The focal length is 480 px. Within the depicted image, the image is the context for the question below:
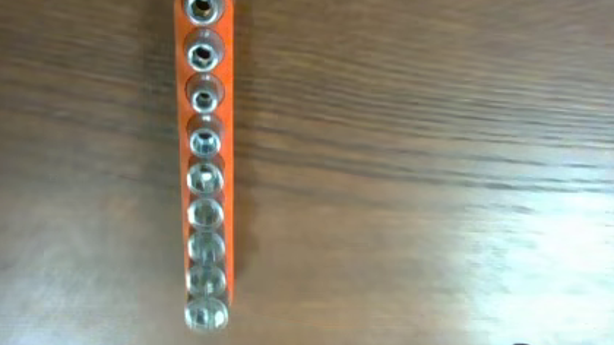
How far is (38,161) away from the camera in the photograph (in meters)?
0.162

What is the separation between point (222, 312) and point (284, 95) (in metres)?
0.081

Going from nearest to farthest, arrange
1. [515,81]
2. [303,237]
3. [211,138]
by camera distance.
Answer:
[211,138] → [515,81] → [303,237]

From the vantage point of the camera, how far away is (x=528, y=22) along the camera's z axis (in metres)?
0.158

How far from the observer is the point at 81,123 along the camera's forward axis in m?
0.158

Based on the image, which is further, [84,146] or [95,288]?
[95,288]

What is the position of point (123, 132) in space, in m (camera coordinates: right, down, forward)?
(-0.061, -0.013, 0.161)

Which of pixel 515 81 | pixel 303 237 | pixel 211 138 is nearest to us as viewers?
pixel 211 138

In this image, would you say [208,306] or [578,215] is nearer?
[208,306]

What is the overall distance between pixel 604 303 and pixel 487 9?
16.1cm

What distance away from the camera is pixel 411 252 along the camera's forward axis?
7.71 inches

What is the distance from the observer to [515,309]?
218mm

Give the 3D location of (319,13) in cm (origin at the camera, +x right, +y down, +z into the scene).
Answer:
(0.4, -4.9, 15.0)

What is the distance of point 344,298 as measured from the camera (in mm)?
203

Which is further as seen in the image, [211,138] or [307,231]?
[307,231]

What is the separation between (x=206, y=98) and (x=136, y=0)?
36 mm

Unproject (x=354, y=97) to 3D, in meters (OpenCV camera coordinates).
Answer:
(0.016, -0.025, 0.163)

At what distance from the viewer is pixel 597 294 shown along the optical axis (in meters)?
0.219

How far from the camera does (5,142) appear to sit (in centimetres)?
15.8

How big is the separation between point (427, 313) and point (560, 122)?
0.100 m

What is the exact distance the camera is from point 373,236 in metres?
0.190

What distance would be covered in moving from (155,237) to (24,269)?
5.1 cm
